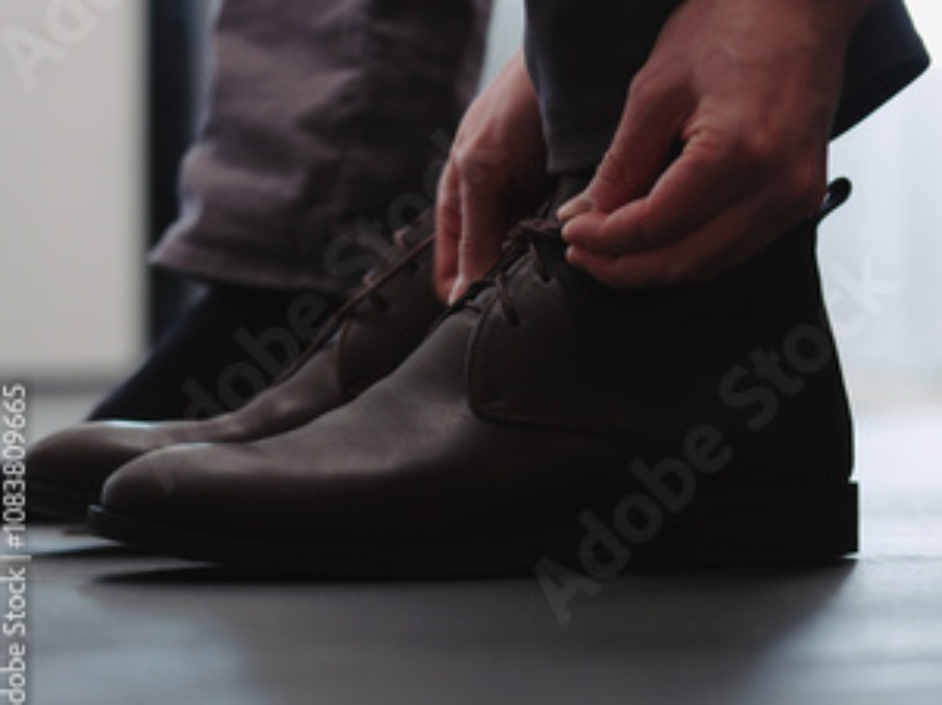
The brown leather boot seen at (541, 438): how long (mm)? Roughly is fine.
289 mm
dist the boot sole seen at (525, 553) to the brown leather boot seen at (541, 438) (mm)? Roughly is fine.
44 mm
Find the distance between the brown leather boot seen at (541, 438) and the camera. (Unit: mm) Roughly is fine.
972 mm
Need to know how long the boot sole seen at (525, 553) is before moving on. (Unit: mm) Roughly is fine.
301 mm
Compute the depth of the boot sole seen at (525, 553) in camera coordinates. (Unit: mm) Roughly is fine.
972 mm
